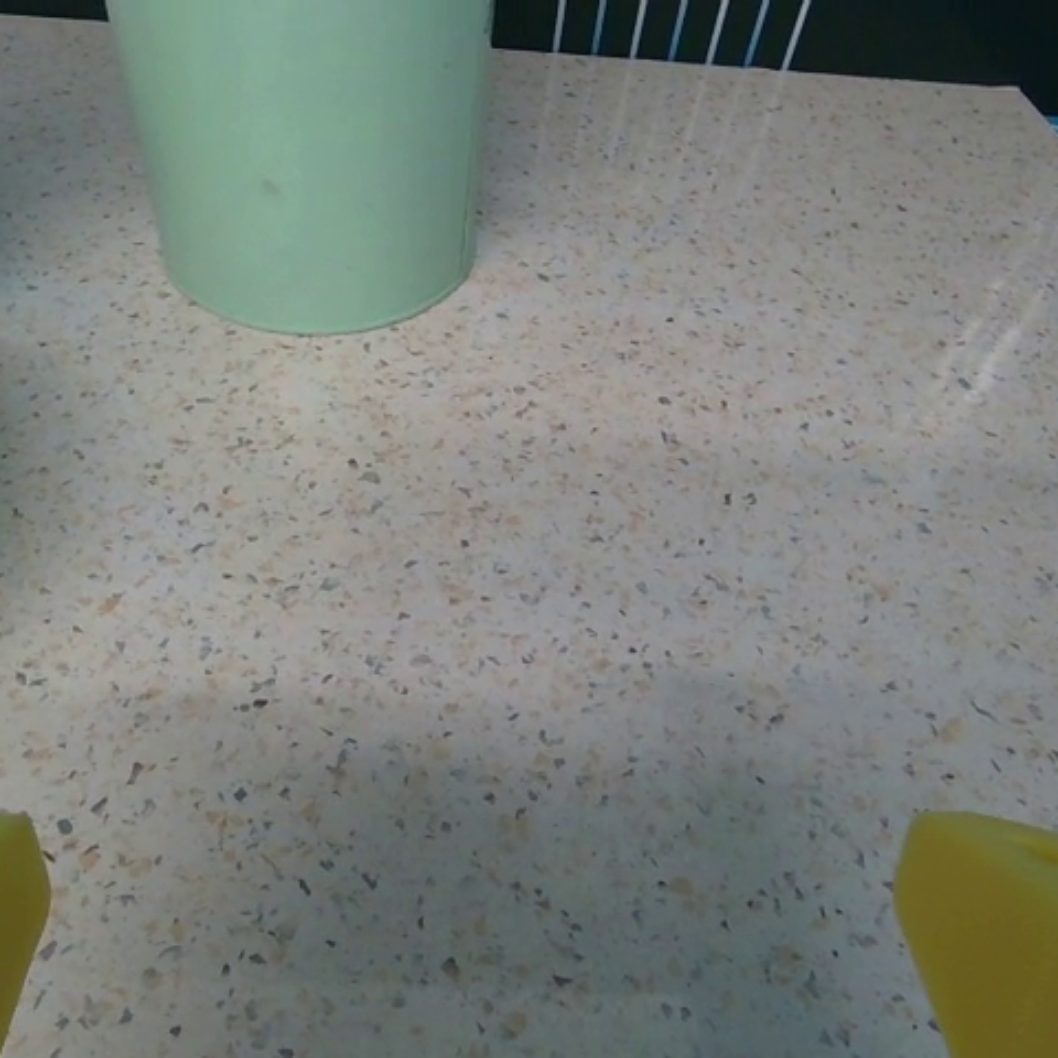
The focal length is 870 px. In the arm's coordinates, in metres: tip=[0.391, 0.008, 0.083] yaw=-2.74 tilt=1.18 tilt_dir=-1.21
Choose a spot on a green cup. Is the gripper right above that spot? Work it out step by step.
Green cup: at (311, 126)
Spot straight below the gripper: (433, 1015)
Error right in the image ≈ -0.036 m
Error up in the image ≈ 0.183 m
Image right, in the arm's axes = (cos(yaw), sin(yaw)) = (cos(-2.74), sin(-2.74)) = (-0.920, -0.391)
Image up, in the arm's axes = (-sin(yaw), cos(yaw)) = (0.391, -0.920)
Move = error right × image right + error up × image up = -0.036 × (-0.920, -0.391) + 0.183 × (0.391, -0.920) = (0.105, -0.154) m
New position = tip + move = (0.391, 0.008) + (0.105, -0.154) = (0.496, -0.146) m
Distance to move = √(0.105² + (-0.154)²) = 0.186 m
Lined up (within 0.02 m)? 0.186 ≥ 0.02, so no
